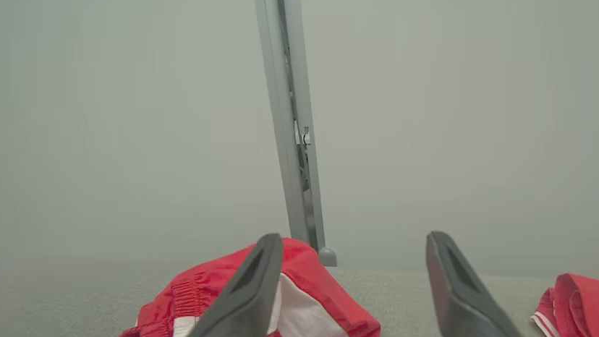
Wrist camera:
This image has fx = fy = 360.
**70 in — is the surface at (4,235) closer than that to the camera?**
yes

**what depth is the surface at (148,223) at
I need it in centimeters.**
90.6 cm

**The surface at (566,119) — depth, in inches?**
21.5 in

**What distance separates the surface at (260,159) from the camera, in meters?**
0.760 m

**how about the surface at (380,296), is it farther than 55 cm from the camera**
no

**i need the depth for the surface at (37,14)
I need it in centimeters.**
83.8 cm

